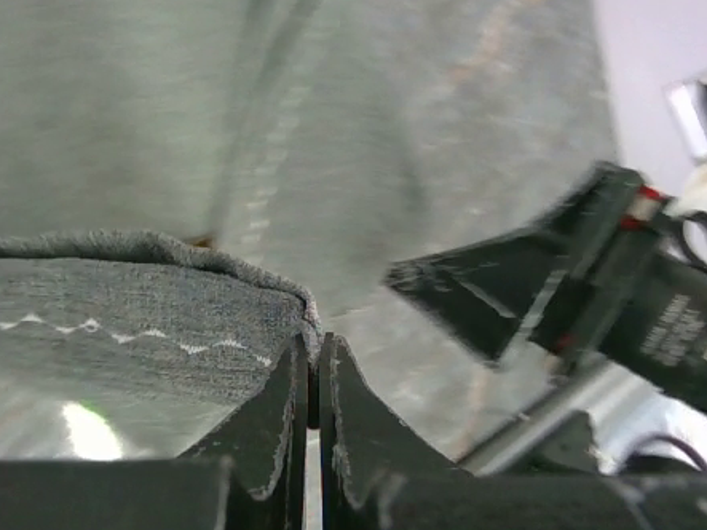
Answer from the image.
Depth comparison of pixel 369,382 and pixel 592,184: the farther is pixel 369,382.
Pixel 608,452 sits 60.5 centimeters from the camera.
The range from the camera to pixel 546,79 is 56.2 centimeters.
